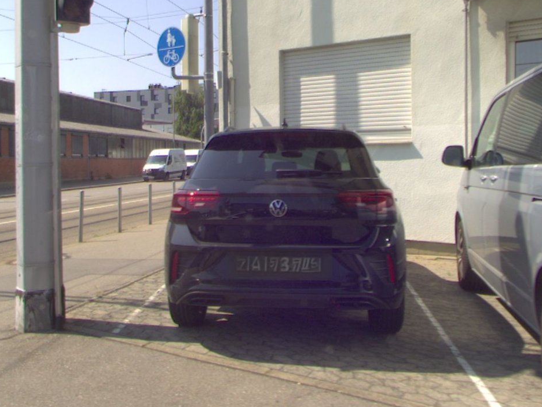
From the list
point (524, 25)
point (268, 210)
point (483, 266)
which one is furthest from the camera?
point (524, 25)

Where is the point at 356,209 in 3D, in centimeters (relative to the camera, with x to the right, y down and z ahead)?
(55, 3, 375)

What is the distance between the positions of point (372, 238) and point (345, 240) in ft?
0.64

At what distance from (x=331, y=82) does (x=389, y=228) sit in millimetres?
4818

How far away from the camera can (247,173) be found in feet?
13.2

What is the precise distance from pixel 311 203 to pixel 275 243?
0.34 meters

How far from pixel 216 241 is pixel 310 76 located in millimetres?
5142

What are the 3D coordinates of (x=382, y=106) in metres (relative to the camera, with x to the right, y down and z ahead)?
(1.54, -1.30, 7.95)

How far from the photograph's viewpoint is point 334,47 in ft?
27.0

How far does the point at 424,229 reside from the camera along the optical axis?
24.8ft

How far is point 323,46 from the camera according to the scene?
819 cm

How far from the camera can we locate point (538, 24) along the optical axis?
6983 millimetres

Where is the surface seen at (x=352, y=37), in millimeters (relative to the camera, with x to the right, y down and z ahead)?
(1141, -2243, 8000)

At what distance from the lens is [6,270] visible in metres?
7.37

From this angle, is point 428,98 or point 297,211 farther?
point 428,98

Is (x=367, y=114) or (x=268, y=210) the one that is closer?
(x=268, y=210)

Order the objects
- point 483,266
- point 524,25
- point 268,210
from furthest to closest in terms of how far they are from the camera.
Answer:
point 524,25, point 483,266, point 268,210

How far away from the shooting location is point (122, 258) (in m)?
8.04

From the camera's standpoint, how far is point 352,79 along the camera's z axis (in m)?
8.14

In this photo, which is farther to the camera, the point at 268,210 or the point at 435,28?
the point at 435,28

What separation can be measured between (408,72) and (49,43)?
16.4 feet

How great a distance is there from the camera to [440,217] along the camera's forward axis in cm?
760

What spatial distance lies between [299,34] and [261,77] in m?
0.86
